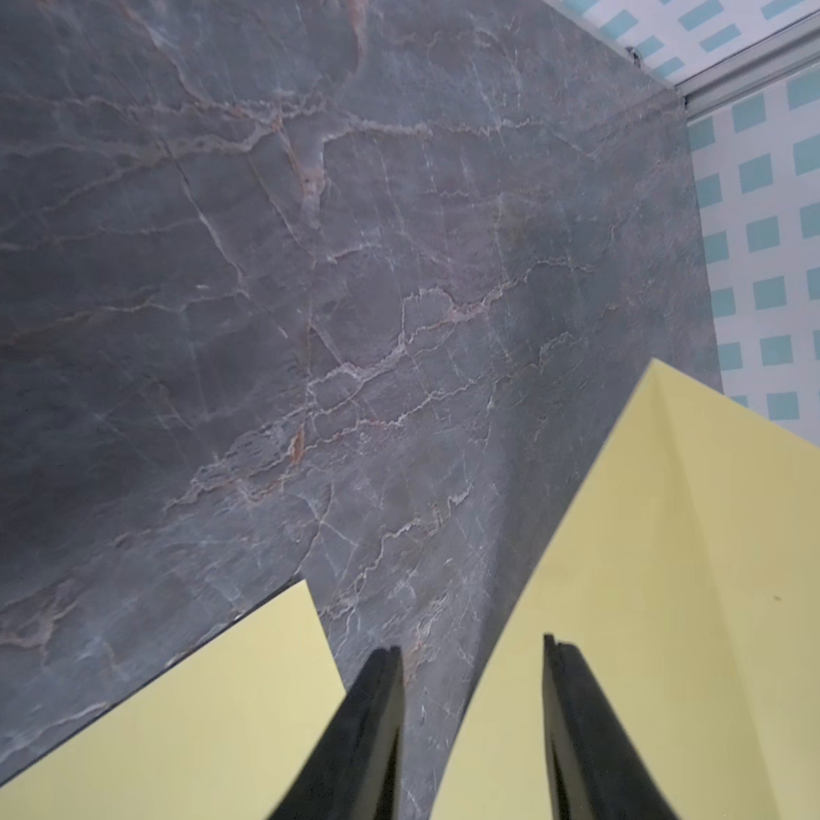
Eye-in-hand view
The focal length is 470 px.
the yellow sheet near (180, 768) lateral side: left
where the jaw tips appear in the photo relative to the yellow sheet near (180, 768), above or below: above
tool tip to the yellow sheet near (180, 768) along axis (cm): 0.5
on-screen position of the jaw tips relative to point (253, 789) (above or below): above
